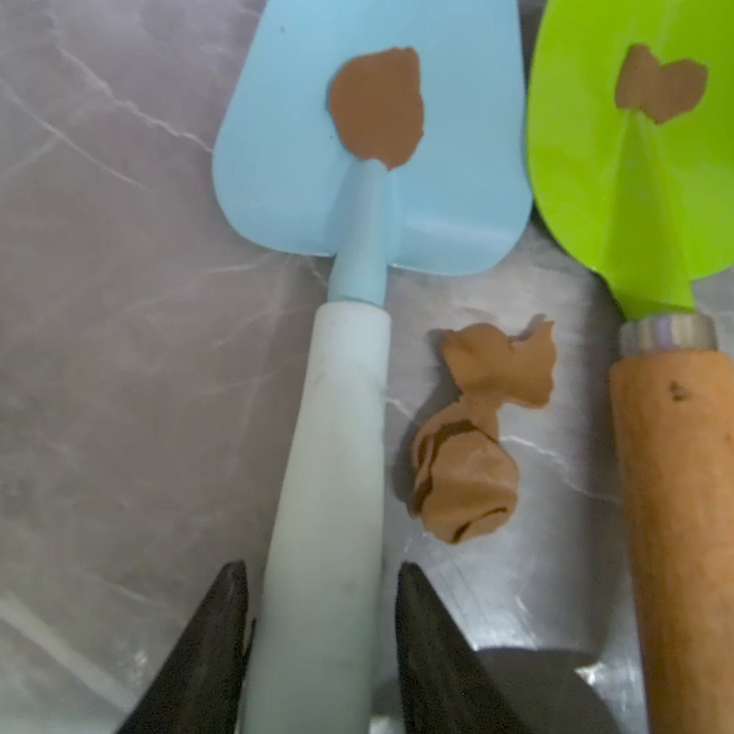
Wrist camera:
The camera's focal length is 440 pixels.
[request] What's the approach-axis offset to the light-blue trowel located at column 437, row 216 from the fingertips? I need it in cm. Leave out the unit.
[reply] 4.4
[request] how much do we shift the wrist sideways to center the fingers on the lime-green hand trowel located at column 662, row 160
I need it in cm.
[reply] 8.6 right
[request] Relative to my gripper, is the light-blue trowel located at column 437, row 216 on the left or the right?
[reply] right
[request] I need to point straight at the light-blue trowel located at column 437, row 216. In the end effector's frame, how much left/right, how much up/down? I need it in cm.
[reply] 2.8 right, 6.5 up
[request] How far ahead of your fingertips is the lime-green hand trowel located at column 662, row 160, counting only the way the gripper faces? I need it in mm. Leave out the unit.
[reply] 55
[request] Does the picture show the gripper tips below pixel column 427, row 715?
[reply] no
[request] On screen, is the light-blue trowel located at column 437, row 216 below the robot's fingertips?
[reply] no
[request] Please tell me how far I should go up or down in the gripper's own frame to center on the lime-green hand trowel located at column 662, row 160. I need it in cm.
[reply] 7.6 up
